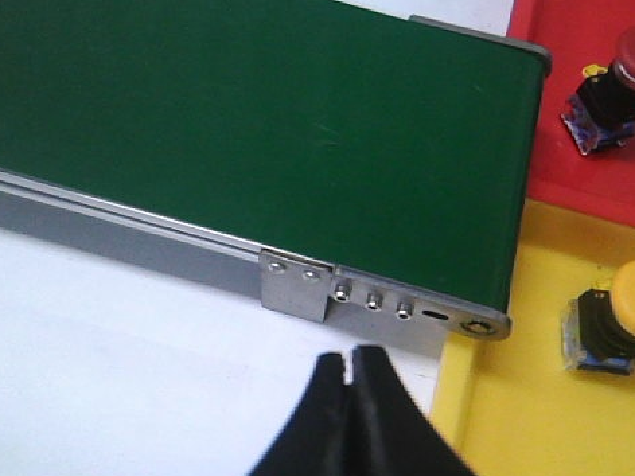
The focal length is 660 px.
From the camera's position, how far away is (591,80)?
1.231 ft

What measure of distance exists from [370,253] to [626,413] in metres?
0.162

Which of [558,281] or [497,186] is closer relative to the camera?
[497,186]

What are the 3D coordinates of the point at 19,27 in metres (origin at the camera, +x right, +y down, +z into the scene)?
(-0.146, -0.104, 0.333)

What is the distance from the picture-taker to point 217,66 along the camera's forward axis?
1.082 feet

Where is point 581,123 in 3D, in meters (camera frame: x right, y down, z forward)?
(0.159, -0.069, 0.391)

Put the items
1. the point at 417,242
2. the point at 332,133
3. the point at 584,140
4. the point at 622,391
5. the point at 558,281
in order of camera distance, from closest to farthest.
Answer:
1. the point at 417,242
2. the point at 332,133
3. the point at 622,391
4. the point at 558,281
5. the point at 584,140

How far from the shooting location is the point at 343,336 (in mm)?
346

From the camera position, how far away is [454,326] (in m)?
0.296

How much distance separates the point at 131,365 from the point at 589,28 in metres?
0.365

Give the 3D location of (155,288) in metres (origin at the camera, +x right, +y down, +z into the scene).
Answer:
(-0.085, 0.026, 0.352)

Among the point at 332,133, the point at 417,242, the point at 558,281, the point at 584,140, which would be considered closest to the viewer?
the point at 417,242

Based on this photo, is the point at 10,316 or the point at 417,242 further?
the point at 10,316

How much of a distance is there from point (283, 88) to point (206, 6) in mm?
65

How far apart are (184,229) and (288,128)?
0.069 m

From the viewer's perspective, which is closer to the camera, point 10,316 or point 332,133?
point 332,133

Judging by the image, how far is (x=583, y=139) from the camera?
1.297 feet

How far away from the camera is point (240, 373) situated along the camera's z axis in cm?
33.5

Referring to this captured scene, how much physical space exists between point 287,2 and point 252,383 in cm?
19.9

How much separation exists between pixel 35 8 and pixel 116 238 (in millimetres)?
123

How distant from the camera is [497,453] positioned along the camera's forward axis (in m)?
0.322

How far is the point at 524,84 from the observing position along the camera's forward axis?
336 mm

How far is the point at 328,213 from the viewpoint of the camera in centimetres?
29.8
